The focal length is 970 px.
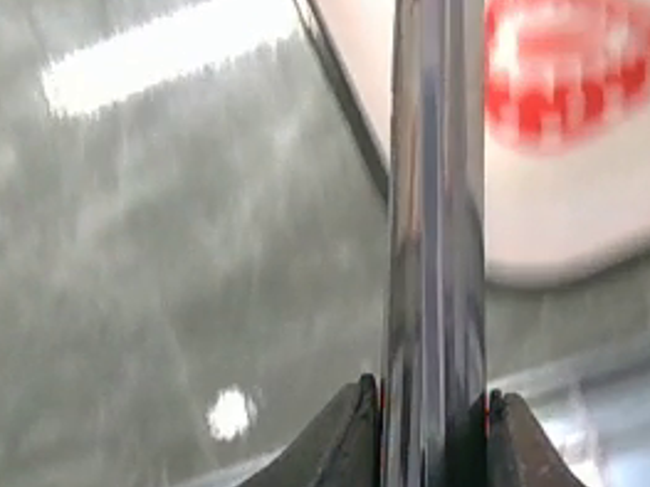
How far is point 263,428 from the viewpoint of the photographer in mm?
308

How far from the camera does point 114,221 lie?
0.309m

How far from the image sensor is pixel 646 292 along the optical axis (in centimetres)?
27.6

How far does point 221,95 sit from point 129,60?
29 mm

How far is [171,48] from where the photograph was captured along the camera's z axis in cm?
29.7

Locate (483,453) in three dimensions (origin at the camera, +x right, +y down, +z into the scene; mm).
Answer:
(21, 28, 124)

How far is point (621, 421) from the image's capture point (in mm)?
283

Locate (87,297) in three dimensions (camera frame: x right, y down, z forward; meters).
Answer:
(-0.072, 0.017, 0.314)

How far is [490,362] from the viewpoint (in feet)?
0.949

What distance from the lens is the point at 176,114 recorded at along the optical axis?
0.983 ft

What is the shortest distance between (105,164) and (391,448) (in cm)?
20.2

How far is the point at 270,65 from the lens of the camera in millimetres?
291

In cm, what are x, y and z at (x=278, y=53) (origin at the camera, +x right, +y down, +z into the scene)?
(-1.3, -5.5, 29.0)

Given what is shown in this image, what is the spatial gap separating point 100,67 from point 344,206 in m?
0.083

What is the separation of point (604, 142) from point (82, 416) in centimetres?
18.4

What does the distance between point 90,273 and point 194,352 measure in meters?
0.040

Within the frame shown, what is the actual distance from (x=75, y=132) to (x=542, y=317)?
0.151m

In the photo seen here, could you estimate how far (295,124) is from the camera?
292 millimetres
